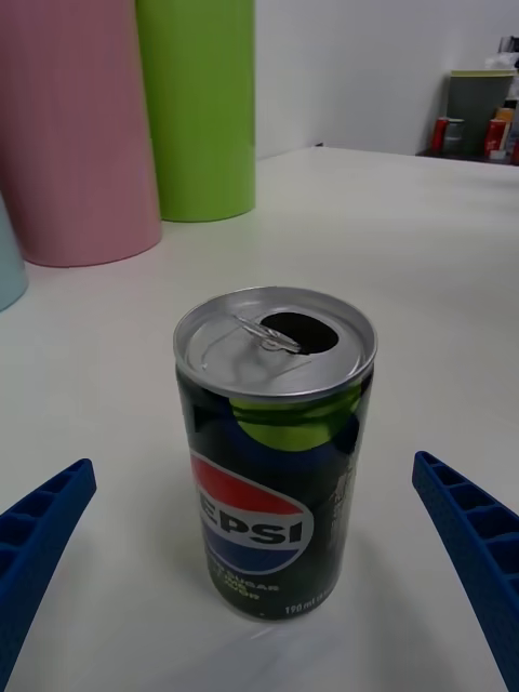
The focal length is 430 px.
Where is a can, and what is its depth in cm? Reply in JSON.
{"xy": [276, 454], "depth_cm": 9.9}
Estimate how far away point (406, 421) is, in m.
0.225
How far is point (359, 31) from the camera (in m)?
0.918
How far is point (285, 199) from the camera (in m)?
0.589
